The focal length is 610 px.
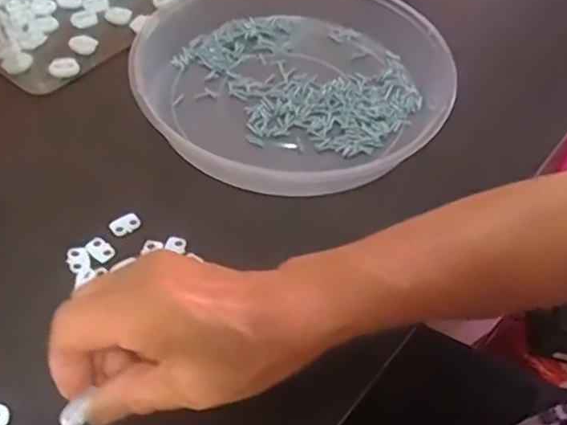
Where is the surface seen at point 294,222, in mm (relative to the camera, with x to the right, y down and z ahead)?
(7, 7, 432)

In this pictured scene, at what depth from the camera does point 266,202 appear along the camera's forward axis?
1.409ft

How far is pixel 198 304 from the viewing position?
0.808 ft

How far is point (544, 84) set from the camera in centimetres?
91.8

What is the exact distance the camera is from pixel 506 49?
2.932 ft

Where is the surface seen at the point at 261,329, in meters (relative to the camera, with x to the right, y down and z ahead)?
(-0.009, 0.050, 0.256)

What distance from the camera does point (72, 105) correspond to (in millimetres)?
476

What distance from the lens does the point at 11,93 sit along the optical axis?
18.77 inches

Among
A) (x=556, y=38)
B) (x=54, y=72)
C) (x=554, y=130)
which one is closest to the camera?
(x=54, y=72)

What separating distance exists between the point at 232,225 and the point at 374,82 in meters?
0.18

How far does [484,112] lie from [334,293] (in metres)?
0.77

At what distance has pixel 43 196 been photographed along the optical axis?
0.45 metres

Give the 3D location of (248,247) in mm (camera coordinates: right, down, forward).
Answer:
(-26, 26, 436)

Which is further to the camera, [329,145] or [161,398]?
[329,145]

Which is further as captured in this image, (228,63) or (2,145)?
(228,63)

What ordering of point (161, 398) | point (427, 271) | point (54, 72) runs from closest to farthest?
point (161, 398), point (427, 271), point (54, 72)

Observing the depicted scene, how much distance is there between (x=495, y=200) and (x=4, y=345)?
13.13 inches

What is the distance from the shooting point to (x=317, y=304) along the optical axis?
0.892 ft

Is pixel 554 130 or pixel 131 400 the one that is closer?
pixel 131 400

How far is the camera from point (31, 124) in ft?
1.54

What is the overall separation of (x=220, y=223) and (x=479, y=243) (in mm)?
190

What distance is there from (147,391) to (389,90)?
0.33 metres

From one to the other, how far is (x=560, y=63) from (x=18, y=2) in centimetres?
69.9
